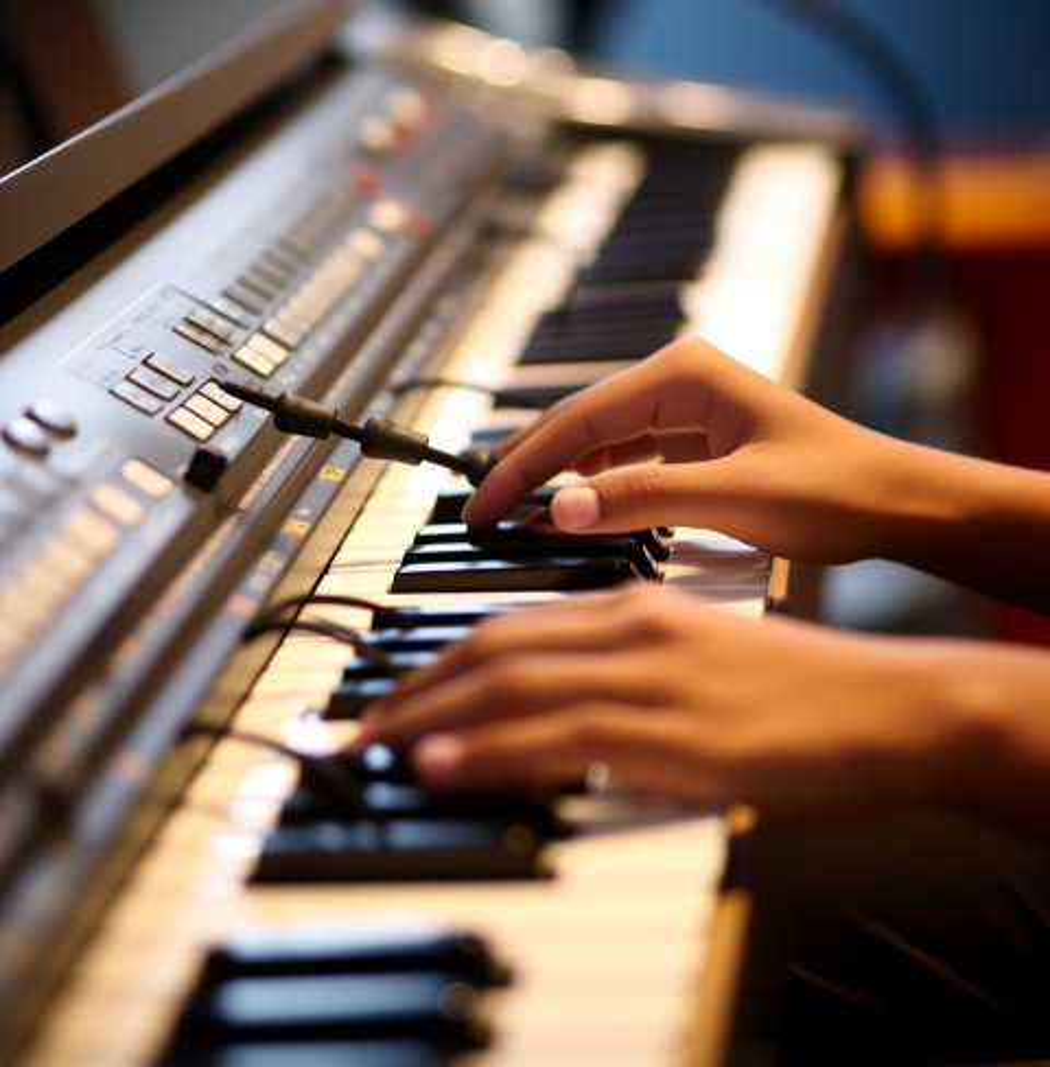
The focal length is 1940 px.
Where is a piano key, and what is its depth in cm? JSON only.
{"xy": [335, 1009], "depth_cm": 56.0}
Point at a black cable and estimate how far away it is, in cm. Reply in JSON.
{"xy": [366, 436], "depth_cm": 75.9}
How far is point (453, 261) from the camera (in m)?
0.997
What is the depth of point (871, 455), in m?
0.758
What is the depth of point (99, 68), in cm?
91.4
